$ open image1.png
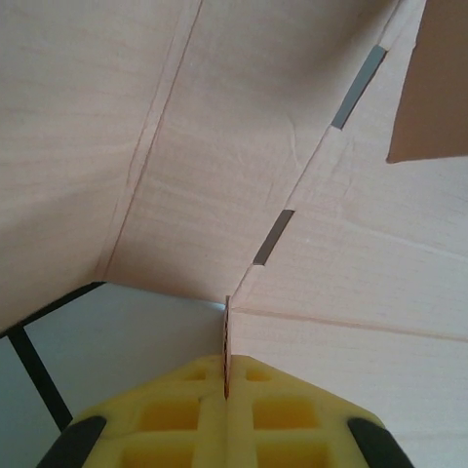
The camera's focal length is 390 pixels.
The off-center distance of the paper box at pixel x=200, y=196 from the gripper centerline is 7 mm left.
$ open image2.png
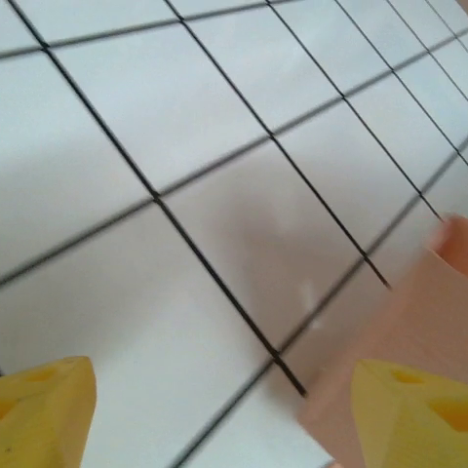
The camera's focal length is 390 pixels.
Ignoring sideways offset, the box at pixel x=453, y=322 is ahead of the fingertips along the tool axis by 41 mm.
